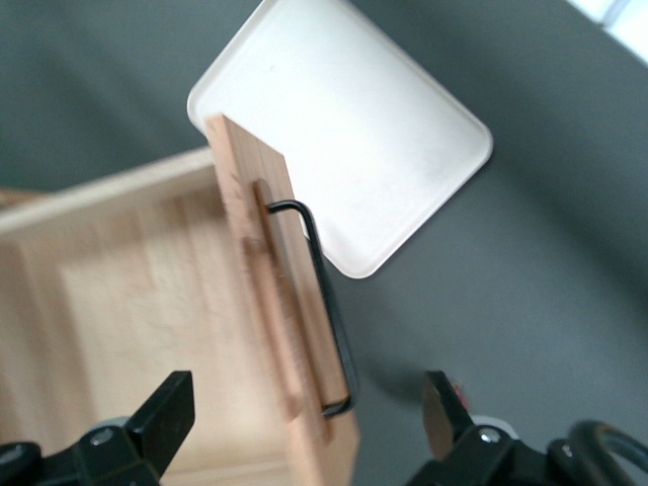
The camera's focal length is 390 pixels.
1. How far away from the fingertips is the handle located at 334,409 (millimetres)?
103 mm
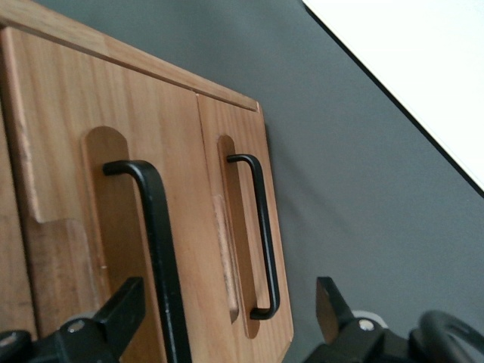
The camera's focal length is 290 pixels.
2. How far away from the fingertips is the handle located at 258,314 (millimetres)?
162 mm
